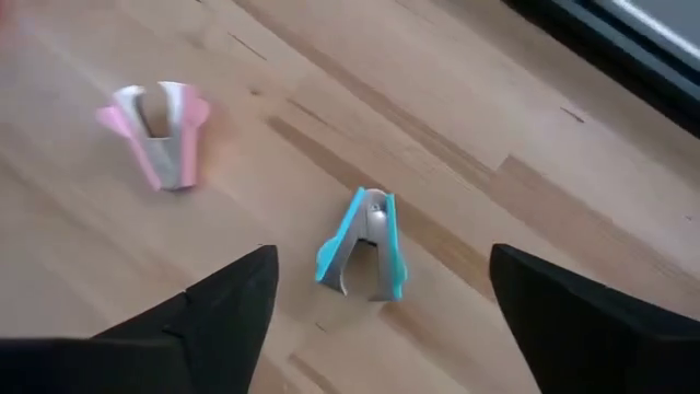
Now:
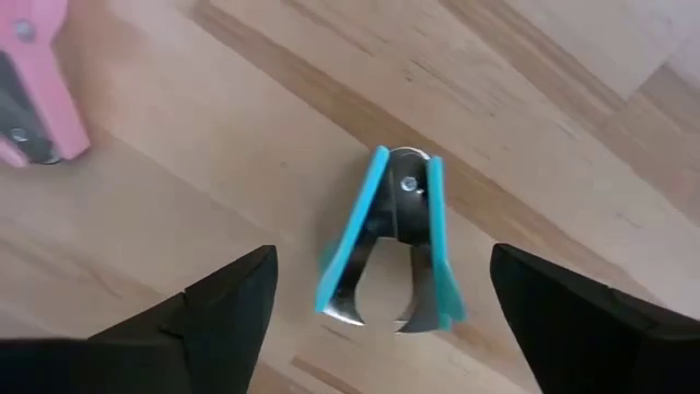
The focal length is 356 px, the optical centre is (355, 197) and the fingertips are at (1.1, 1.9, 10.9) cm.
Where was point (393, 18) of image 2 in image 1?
[368, 127]
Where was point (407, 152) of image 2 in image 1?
[375, 192]
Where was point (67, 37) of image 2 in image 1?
[205, 129]
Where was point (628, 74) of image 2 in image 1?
[493, 159]
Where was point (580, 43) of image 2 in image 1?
[464, 142]
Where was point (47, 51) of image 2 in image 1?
[194, 131]
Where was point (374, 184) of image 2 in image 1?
[355, 207]
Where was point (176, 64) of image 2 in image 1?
[255, 145]
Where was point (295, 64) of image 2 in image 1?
[317, 147]
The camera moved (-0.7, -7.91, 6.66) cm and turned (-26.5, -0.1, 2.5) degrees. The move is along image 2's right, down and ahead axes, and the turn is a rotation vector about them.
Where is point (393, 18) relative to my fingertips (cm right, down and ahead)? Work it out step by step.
In image 1: (368, 127)
Lens distortion: small
Without the rotation = (368, 127) rotated by (26.5, 0.1, -2.5) degrees = (364, -78)
Disparity in y = -78 - 18 = -96 px
Pixels from centre = -78 - 197 = -275 px
Depth = (focal length * move down - pixels from centre * move ahead) / disparity = (356 * (-7.91) - (-275) * 6.66) / (-96) = (-2815.96 - (-1831.5)) / (-96) = -984.46 / (-96) = 10.3 cm
Right of the camera = (x - centre x) * depth / focal length = (393 - 355) * 10.3 / 356 = 1.1 cm
Down from the camera = (y - centre y) * depth / focal length = (18 - 197) * 10.3 / 356 = -5.2 cm
Offset = (right, down, depth) - fingertips = (1.1, -5.2, 10.3) - (1.1, 1.9, 10.9) = (0.0, -7.1, -0.6) cm
Would closing now pinch that exact spot? no
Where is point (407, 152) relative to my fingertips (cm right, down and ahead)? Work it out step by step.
In image 1: (375, 192)
Lens distortion: small
Without the rotation = (375, 192) rotated by (26.5, 0.1, -2.5) degrees = (374, 12)
Disparity in y = 12 - 152 = -140 px
Pixels from centre = 12 - 197 = -185 px
Depth = (focal length * move down - pixels from centre * move ahead) / disparity = (356 * (-7.91) - (-185) * 6.66) / (-140) = (-2815.96 - (-1232.1)) / (-140) = -1583.86 / (-140) = 11.3 cm
Right of the camera = (x - centre x) * depth / focal length = (407 - 355) * 11.3 / 356 = 1.7 cm
Down from the camera = (y - centre y) * depth / focal length = (152 - 197) * 11.3 / 356 = -1.4 cm
Offset = (right, down, depth) - fingertips = (1.7, -1.4, 11.3) - (1.1, 1.9, 10.9) = (0.6, -3.3, 0.4) cm
Would closing now pinch that exact spot? no
